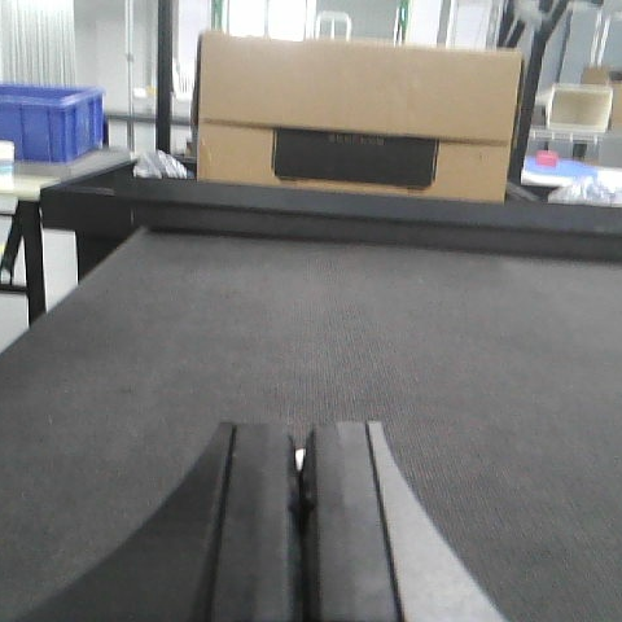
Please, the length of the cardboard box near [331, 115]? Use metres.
That's around 0.465 m.
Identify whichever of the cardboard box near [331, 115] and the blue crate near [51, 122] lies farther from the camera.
It would be the blue crate.
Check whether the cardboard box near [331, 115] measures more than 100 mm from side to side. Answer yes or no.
yes
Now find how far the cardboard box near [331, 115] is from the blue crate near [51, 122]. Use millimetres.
Approximately 787 mm.
